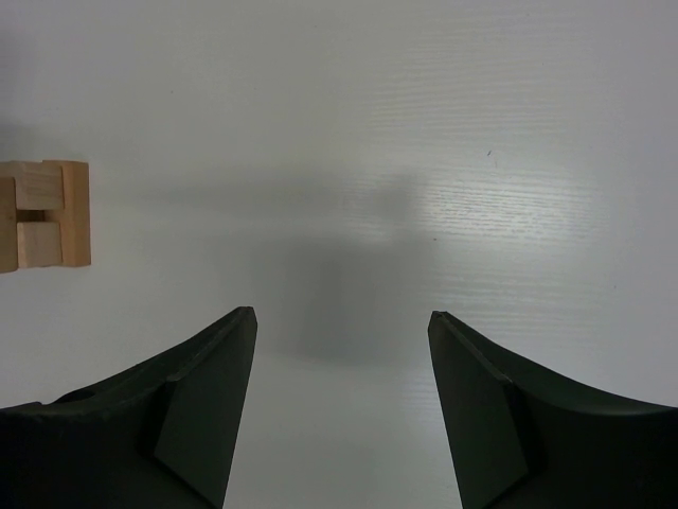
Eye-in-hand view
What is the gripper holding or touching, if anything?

Nothing

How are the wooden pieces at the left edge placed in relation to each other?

They are next to each other, with a small gap in the middle.

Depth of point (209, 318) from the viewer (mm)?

298

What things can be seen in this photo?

Wooden blocks, a pale surface and two dark gripper fingers

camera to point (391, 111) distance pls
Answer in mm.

266

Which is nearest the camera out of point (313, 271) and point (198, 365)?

point (198, 365)

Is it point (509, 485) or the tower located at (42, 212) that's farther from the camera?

tower located at (42, 212)

